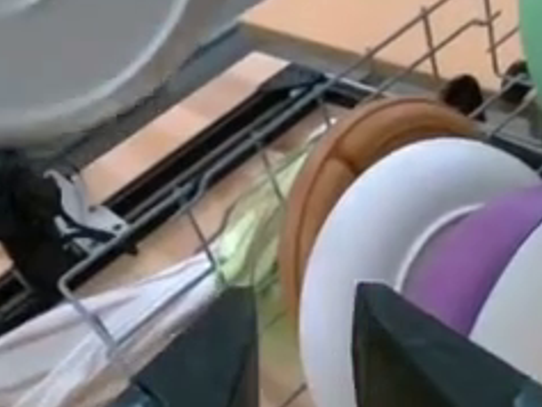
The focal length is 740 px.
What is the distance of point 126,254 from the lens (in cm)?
77.4

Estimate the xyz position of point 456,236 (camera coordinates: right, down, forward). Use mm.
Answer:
(83, 15, 335)

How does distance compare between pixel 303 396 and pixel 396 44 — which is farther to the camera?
pixel 396 44

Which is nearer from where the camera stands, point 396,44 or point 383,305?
point 383,305

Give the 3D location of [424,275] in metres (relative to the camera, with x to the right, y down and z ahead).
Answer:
(0.069, 0.033, 0.341)

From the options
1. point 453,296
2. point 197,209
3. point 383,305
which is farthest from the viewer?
point 197,209

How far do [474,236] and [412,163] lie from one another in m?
0.064

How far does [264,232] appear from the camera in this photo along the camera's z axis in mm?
708

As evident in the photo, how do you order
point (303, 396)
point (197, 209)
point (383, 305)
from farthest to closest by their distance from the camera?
point (197, 209) > point (303, 396) > point (383, 305)

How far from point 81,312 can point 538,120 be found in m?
0.468

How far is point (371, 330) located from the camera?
0.099m

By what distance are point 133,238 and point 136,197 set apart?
70 millimetres

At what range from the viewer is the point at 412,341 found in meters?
0.085

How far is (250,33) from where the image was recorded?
1.135m

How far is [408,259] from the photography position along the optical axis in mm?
356

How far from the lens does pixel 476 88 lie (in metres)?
0.786

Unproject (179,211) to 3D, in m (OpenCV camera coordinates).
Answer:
(-0.100, 0.009, 0.802)

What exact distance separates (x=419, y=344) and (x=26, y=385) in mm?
572

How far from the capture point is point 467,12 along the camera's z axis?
0.937 m

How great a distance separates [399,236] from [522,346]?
88 mm

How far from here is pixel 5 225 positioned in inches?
26.42

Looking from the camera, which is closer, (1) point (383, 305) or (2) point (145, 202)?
(1) point (383, 305)

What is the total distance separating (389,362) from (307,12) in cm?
103.3
